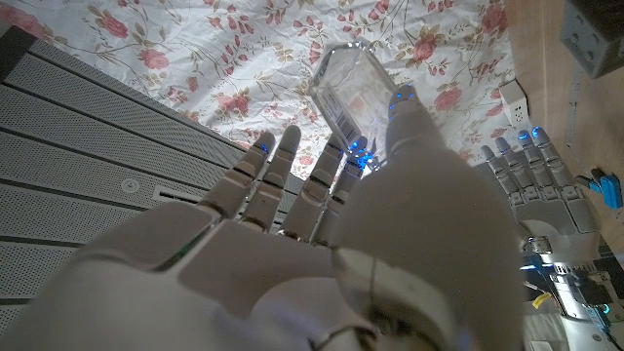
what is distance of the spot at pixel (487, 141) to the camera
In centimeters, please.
Estimated at 88.6 centimeters.

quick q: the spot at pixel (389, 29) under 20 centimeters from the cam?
no

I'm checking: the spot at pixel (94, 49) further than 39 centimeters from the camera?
yes

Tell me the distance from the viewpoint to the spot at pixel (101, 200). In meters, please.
That's 1.095 meters.

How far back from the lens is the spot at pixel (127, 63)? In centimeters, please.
The spot at pixel (127, 63) sits about 57.9 centimeters away.

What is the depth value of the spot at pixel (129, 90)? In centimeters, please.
About 131.1 centimeters.

